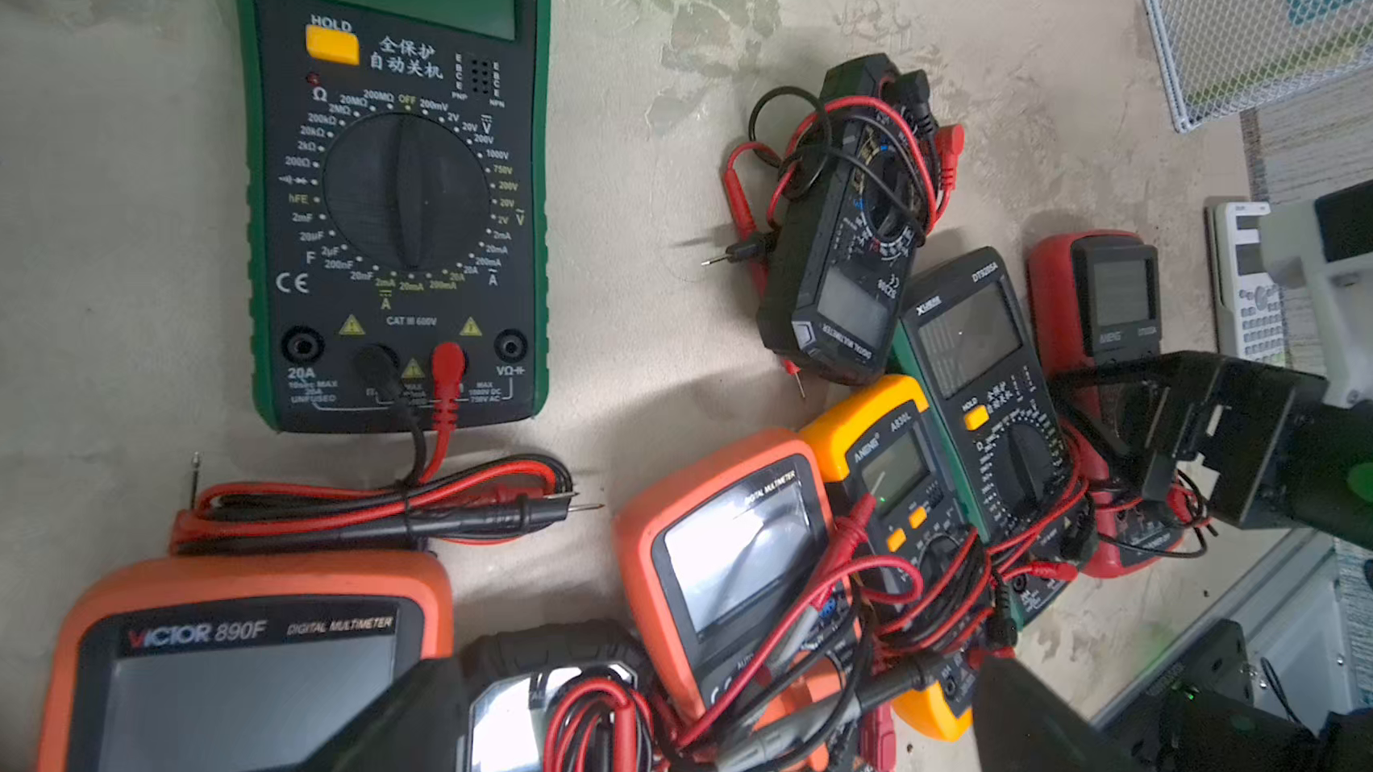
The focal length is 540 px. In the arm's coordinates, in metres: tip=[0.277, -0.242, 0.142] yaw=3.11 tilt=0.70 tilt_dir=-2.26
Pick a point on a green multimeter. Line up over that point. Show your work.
Green multimeter: at (393, 4)
Spot straight below the gripper: (577, 545)
Gap right in the picture ~ -0.062 m
Gap up in the picture ~ 0.160 m
Picture right, in the arm's axes = (cos(yaw), sin(yaw)) = (cos(3.11), sin(3.11)) = (-1.000, 0.032)
Picture up, in the arm's axes = (-sin(yaw), cos(yaw)) = (-0.032, -1.000)
Move = gap right * picture right + gap up * picture up = -0.062 * (-1.000, 0.032) + 0.160 * (-0.032, -1.000) = (0.057, -0.162) m
Target = tip + move = (0.277, -0.242) + (0.057, -0.162) = (0.334, -0.404) m
Distance to move = sqrt(0.057**2 + (-0.162)**2) = 0.172 m
Lined up already (within 0.02 m)? 0.172 >= 0.02, so no
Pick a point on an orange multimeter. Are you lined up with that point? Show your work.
Orange multimeter: at (216, 659)
Spot straight below the gripper: (577, 545)
Gap right in the picture ~ -0.092 m
Gap up in the picture ~ -0.009 m
Picture right, in the arm's axes = (cos(yaw), sin(yaw)) = (cos(3.11), sin(3.11)) = (-1.000, 0.032)
Picture up, in the arm's axes = (-sin(yaw), cos(yaw)) = (-0.032, -1.000)
Move = gap right * picture right + gap up * picture up = -0.092 * (-1.000, 0.032) + (-0.009) * (-0.032, -1.000) = (0.092, 0.006) m
Target = tip + move = (0.277, -0.242) + (0.092, 0.006) = (0.369, -0.236) m
Distance to move = sqrt(0.092**2 + 0.006**2) = 0.092 m
Lined up (within 0.02 m)? 0.092 >= 0.02, so no
